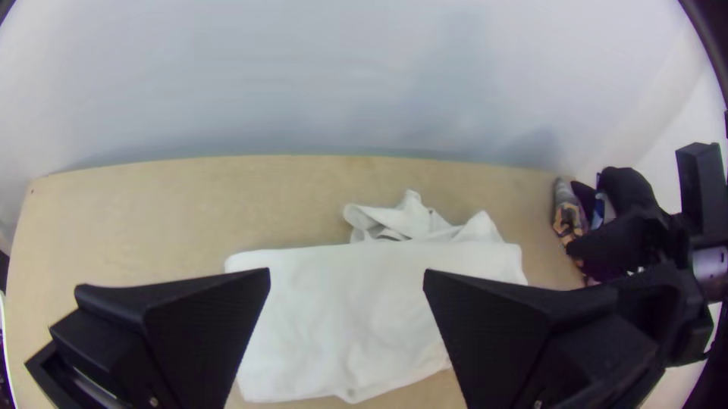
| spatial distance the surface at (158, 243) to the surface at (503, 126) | 54.9 centimetres |
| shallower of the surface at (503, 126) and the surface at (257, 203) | the surface at (257, 203) |
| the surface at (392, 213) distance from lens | 26.3 centimetres |
